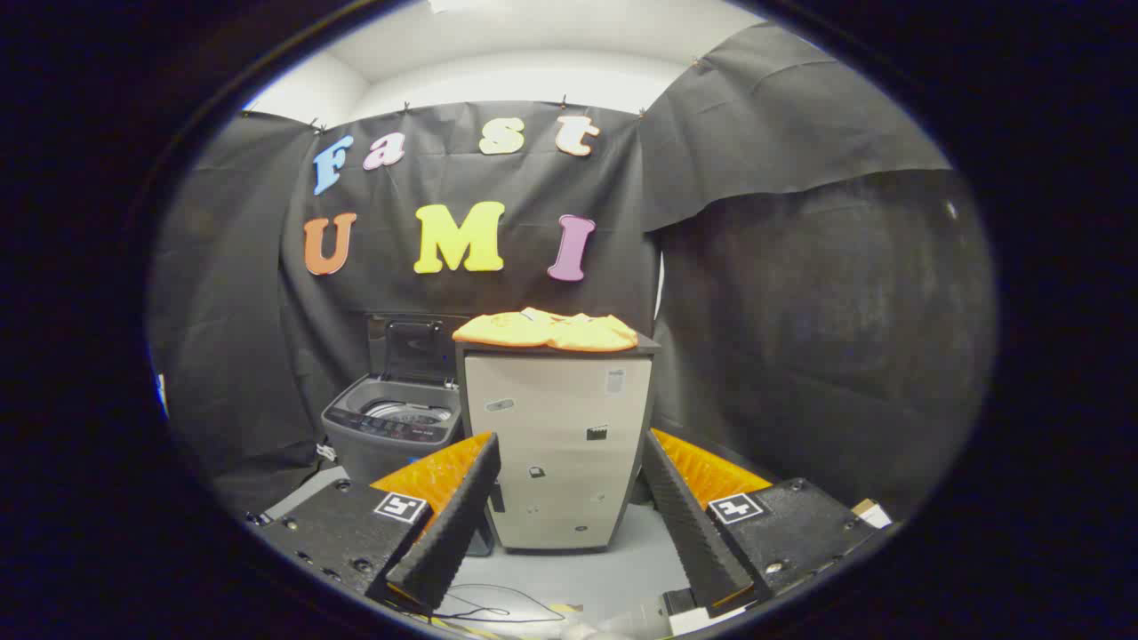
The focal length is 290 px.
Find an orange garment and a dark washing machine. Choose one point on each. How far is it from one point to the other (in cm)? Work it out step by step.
Orange garment: pixel (527, 327), depth ≈ 56.4 cm
Dark washing machine: pixel (409, 414), depth ≈ 69.8 cm
Difference in the image plane ≈ 49.6 cm
Depth difference = 69.8 − 56.4 = 13.4 cm
Distance = √(difference in the image plane² + depth difference²) = √(49.6² + 13.4²) = 51.4 cm
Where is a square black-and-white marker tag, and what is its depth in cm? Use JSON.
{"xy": [401, 505], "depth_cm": 6.1}
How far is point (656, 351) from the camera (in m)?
0.52
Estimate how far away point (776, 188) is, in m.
0.41
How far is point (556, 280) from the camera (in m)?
1.12
